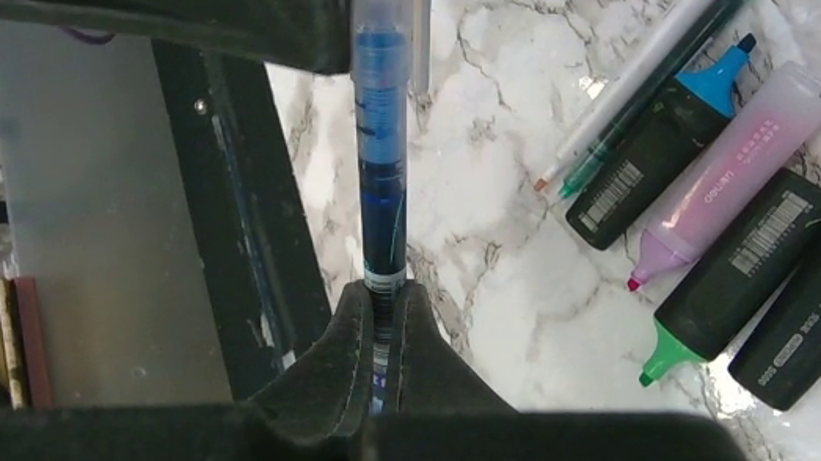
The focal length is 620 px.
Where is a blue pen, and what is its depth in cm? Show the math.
Location: (686, 116)
Edge pixels: (575, 230), (753, 48)
Apparent size = sqrt((753 - 575)**2 + (230 - 48)**2) = 255 px
Real size ~ 9.6 cm
Depth = focal length * real size / apparent size = 620 * 9.6 / 255 = 23.3 cm
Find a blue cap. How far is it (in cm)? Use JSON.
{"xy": [711, 85], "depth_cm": 22.8}
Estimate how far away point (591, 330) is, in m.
0.27
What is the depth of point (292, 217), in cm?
40.3
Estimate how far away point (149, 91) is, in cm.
51.7
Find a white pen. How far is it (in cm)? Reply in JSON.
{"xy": [686, 10], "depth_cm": 23.5}
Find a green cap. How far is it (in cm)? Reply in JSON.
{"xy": [669, 352], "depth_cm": 23.9}
